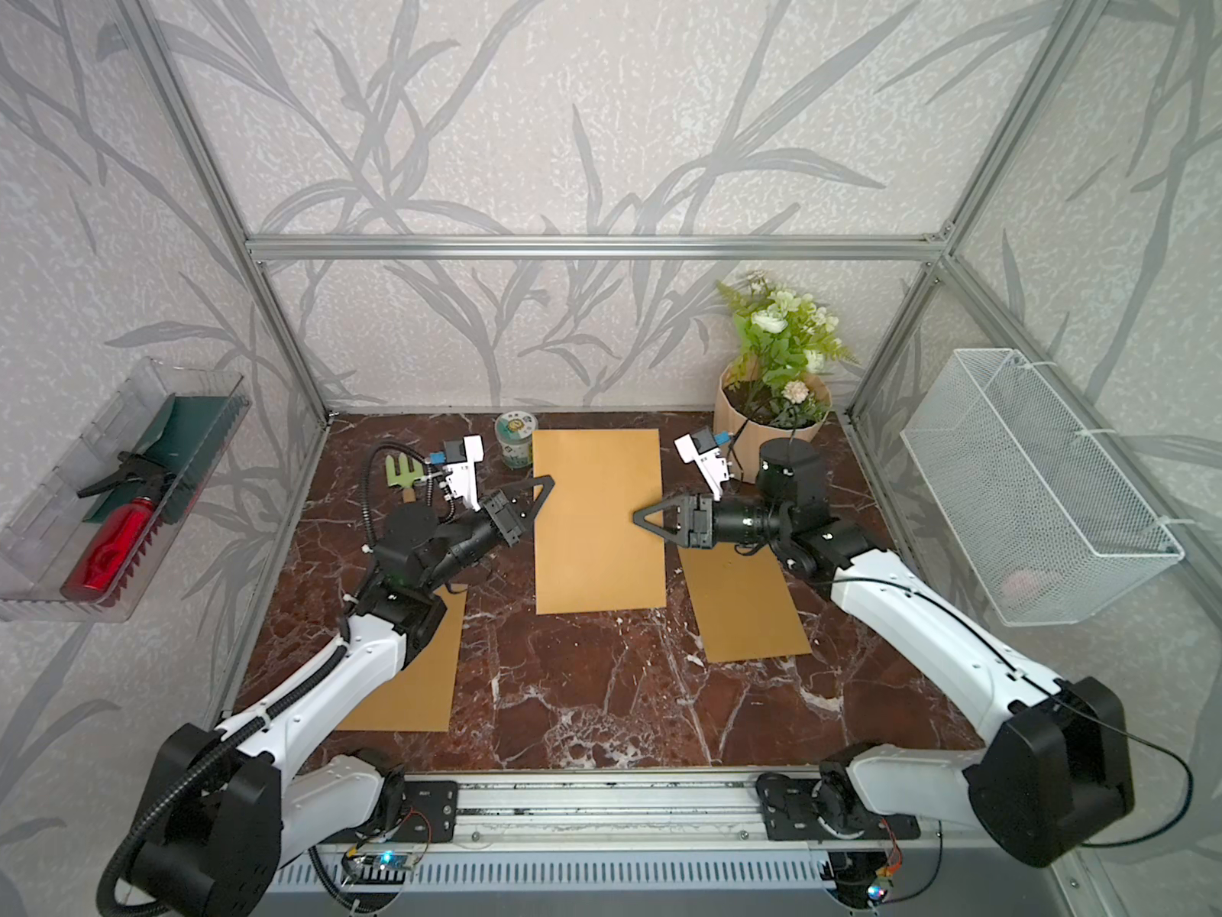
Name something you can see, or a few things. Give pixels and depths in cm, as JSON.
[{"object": "aluminium front rail", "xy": [693, 809], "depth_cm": 76.4}, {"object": "aluminium frame back bar", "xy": [606, 245], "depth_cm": 97.0}, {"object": "green dustpan scoop", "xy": [184, 433], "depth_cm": 76.7}, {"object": "green artificial plant", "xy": [786, 345], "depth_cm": 92.6}, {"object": "small labelled tin can", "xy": [515, 429], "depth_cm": 108.6}]
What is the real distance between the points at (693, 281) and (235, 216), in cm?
78.4
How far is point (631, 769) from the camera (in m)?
0.791
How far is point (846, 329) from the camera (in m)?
1.121
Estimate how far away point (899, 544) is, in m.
1.042
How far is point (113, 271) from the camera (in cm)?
70.9
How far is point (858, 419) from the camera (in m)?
1.254
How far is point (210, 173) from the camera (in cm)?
84.7
